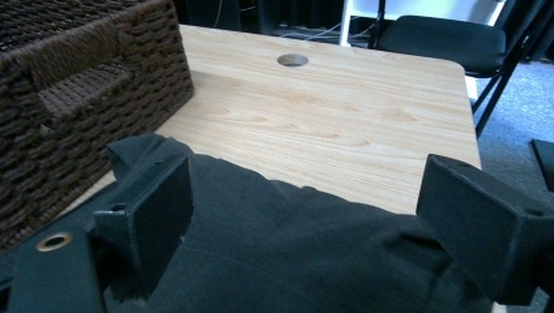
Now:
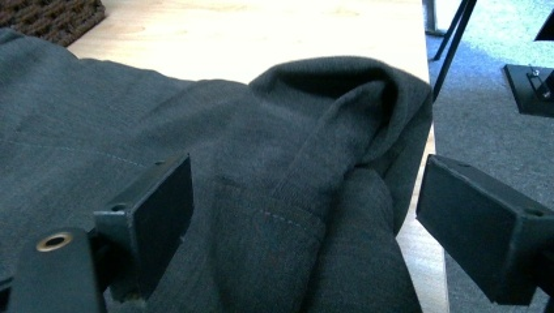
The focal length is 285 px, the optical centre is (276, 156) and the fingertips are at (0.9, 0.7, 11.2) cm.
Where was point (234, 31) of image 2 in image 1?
[306, 125]
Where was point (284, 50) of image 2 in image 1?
[350, 154]
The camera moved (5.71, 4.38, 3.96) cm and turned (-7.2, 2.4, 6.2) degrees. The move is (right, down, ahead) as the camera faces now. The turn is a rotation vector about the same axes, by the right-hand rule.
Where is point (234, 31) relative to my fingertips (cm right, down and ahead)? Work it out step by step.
Match in image 1: (306, 125)
Lens distortion: small
Without the rotation = (306, 125) rotated by (7.2, -2.4, -6.2) degrees = (289, 86)
Shift in x = 289 - 234 = 55 px
Pixels from centre = 289 - 276 = 13 px
Depth = (focal length * move right - pixels from centre * move ahead) / shift = (285 * 5.71 - 13 * 3.96) / 55 = (1627.35 - 51.48) / 55 = 1575.87 / 55 = 28.7 cm
Right of the camera = (x - centre x) * depth / focal length = (234 - 276) * 28.7 / 285 = -4.2 cm
Down from the camera = (y - centre y) * depth / focal length = (31 - 156) * 28.7 / 285 = -12.6 cm
Offset = (right, down, depth) - fingertips = (-4.2, -12.6, 28.7) - (0.9, 0.7, 11.2) = (-5.1, -13.3, 17.5) cm
Between the fingers? no
